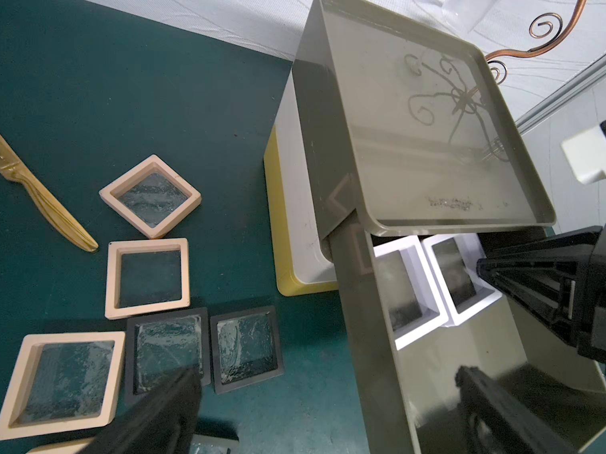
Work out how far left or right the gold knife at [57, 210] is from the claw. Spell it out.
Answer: twenty-seven centimetres left
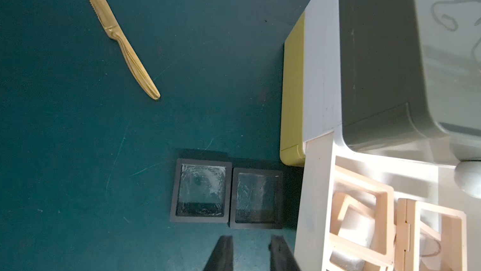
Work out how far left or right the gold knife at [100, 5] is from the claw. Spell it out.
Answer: twenty-one centimetres left
